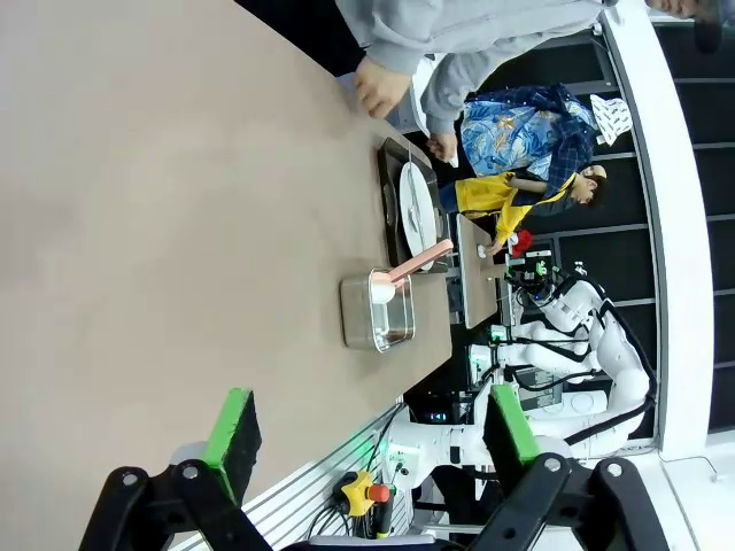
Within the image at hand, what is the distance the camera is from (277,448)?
447 mm

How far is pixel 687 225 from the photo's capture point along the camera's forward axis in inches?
136.90

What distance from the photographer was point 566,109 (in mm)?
1717

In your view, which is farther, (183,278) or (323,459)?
(323,459)

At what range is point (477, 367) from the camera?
2135mm

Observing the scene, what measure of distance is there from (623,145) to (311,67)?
15.560 feet

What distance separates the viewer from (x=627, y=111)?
5.494 feet

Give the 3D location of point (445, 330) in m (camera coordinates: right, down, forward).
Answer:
(0.221, 0.136, 1.156)

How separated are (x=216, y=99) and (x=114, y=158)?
6.24 inches

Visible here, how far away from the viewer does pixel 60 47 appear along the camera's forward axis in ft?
0.747

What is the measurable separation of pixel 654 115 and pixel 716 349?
2.692 meters

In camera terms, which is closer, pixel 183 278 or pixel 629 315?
pixel 183 278

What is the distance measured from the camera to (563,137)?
1.694 meters

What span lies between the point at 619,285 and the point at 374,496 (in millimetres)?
4209

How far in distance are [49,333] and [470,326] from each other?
6.517 feet

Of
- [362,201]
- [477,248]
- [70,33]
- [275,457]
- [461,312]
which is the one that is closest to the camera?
[70,33]

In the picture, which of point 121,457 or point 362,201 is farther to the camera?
point 362,201

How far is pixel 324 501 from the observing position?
0.768m

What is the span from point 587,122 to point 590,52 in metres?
3.946

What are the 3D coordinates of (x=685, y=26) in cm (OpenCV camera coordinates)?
(418.8, -335.2, 352.4)

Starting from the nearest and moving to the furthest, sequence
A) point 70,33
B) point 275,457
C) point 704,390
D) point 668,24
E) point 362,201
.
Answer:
point 70,33, point 275,457, point 362,201, point 704,390, point 668,24

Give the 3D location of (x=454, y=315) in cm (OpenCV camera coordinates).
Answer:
(43.8, 16.6, 204.7)

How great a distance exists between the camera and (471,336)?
2.177 meters
